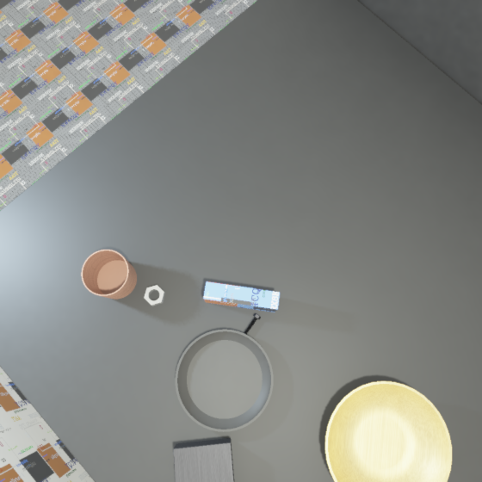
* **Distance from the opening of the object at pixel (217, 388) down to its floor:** 12 mm
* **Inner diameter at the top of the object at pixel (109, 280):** 60 mm
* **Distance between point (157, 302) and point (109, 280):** 80 mm
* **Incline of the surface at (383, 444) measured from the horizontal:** 0°
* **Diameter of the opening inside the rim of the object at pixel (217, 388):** 129 mm
